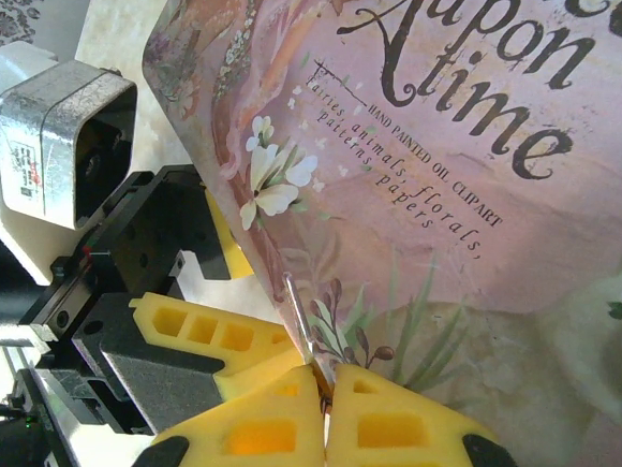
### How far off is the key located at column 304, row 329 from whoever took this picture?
0.110 m

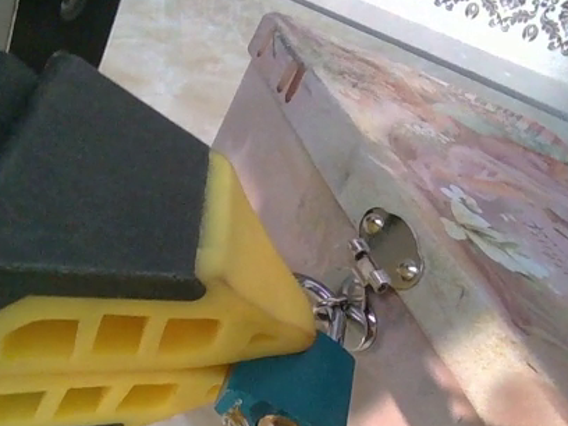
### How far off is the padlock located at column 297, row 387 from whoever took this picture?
0.096 m

